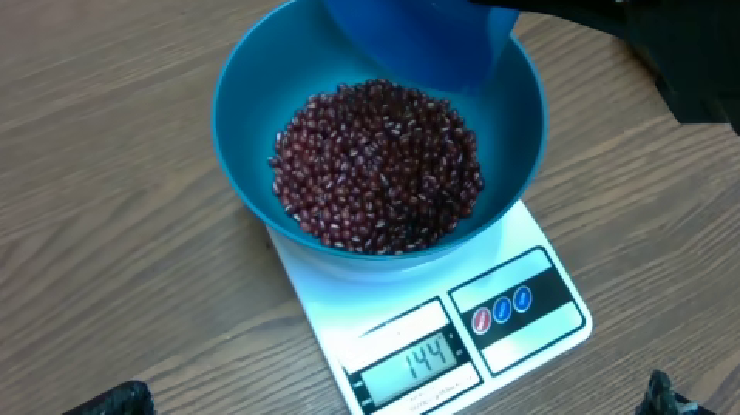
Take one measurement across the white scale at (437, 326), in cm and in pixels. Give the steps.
Physical size ≈ 15.1 cm
Opposite edges: (320, 343), (547, 239)
Apparent size = sqrt((547 - 320)^2 + (343 - 239)^2) = 250 px
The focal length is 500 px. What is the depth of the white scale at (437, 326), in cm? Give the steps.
Distance = focal length * physical size / apparent size = 500 * 15.1 / 250 = 30.2 cm
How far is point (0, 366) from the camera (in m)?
0.290
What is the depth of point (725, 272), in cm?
33.1
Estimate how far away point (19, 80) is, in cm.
36.9
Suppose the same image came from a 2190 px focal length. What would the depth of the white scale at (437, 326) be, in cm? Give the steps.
Distance = focal length * physical size / apparent size = 2190 * 15.1 / 250 = 132.3 cm
